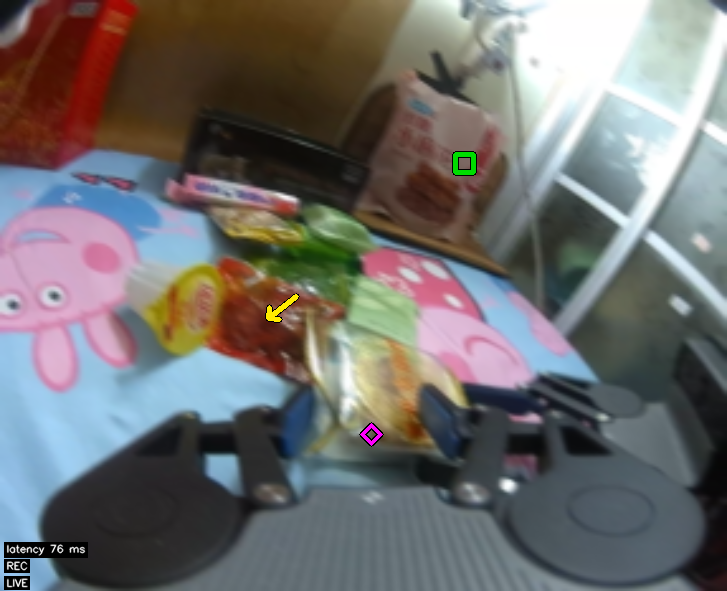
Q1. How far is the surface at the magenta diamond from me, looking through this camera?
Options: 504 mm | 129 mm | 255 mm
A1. 129 mm

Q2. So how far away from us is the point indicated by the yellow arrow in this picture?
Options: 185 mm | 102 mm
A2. 185 mm

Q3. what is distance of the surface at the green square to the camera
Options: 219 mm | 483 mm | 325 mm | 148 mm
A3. 483 mm

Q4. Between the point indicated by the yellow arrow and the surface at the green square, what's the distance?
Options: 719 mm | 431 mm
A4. 431 mm

